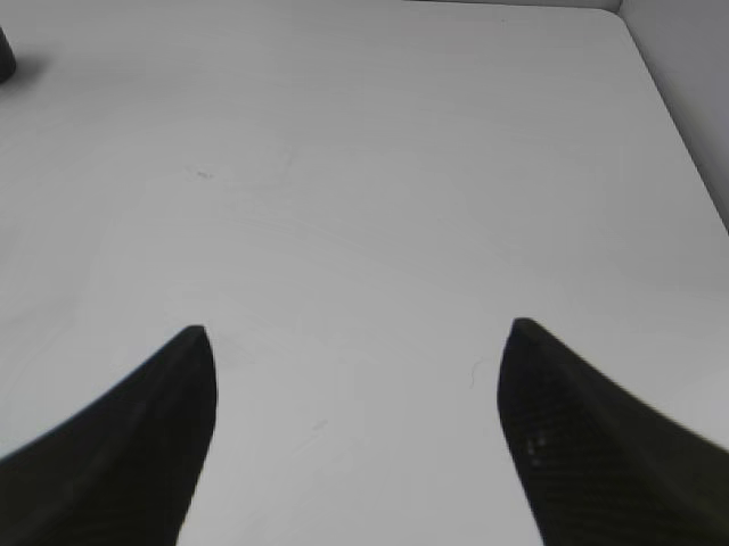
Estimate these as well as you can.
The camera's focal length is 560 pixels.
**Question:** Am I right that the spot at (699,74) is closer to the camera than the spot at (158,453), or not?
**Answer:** no

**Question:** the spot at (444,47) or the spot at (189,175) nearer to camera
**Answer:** the spot at (189,175)

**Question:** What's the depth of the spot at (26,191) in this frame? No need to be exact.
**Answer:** 425 millimeters

